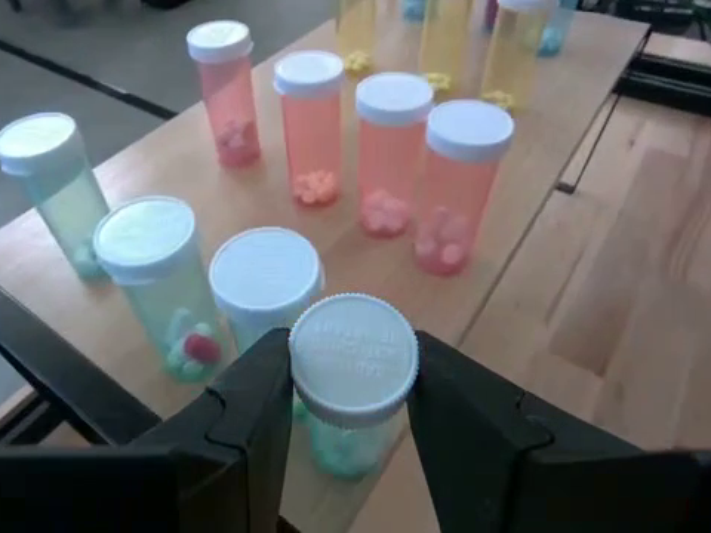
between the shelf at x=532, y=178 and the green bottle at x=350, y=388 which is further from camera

The shelf is further.

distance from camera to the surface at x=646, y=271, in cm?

Estimated at 38.8 centimeters.

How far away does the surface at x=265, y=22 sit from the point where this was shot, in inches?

The surface at x=265, y=22 sits about 105.2 inches away.

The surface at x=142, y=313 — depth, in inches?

5.1 inches from the camera.

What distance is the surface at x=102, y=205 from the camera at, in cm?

Estimated at 17.3 centimeters.

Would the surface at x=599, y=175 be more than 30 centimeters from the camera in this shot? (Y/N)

Y.

